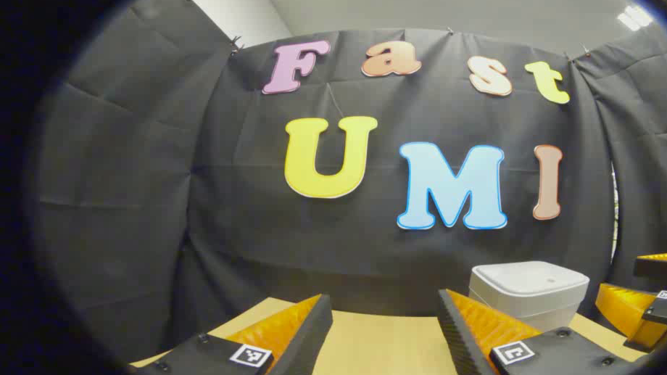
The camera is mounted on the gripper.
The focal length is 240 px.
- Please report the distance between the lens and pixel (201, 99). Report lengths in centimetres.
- 102.8 centimetres
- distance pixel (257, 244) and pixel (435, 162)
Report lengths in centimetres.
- 75.7 centimetres
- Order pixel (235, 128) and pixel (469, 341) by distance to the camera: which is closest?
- Pixel (469, 341)
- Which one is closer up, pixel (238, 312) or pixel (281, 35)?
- Pixel (238, 312)
